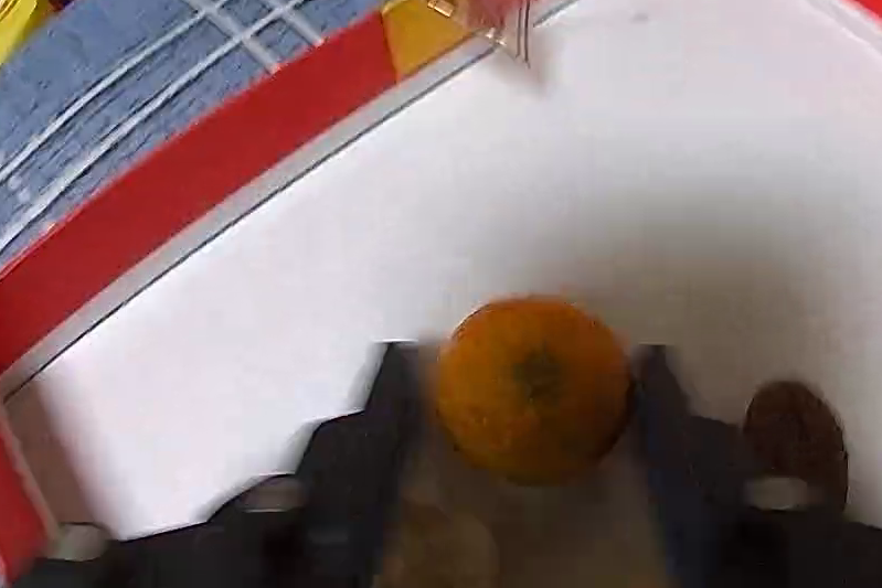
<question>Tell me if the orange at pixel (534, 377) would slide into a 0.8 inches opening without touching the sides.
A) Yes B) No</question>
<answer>B</answer>
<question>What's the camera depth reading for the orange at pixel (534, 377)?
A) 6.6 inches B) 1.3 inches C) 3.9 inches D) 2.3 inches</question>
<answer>C</answer>
